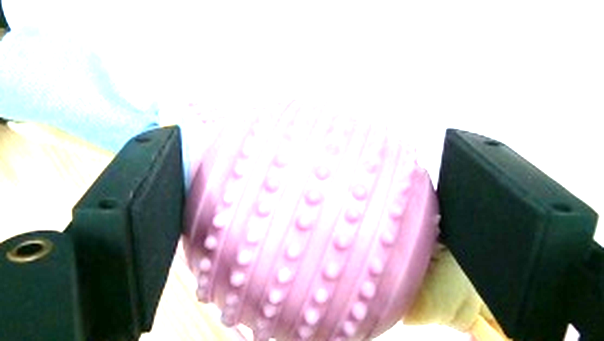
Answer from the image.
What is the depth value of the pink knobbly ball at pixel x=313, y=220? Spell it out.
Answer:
Nine centimetres
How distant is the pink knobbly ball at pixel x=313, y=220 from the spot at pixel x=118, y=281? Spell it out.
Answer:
Four centimetres
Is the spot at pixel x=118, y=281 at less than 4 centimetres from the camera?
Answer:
No
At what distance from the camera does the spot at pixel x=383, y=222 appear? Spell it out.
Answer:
Nine centimetres
